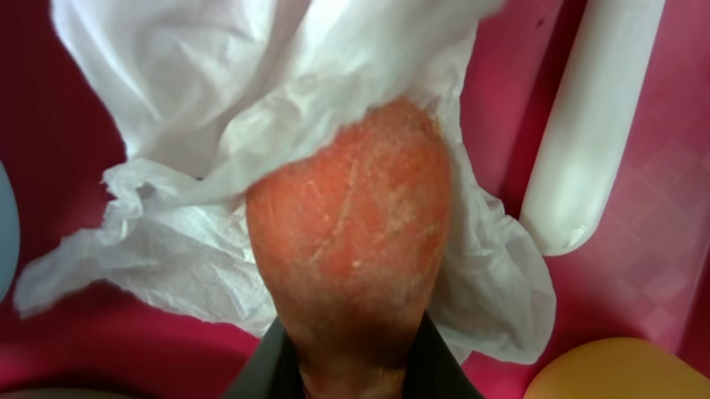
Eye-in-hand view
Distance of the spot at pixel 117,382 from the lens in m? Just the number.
0.111
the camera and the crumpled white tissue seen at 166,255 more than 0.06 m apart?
yes
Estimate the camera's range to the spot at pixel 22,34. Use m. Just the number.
0.070
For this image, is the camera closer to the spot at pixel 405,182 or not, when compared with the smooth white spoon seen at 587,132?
yes
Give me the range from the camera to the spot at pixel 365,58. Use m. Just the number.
0.063
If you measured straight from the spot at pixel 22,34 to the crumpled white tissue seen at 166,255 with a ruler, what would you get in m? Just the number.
0.053
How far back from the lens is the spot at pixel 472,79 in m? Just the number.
0.081
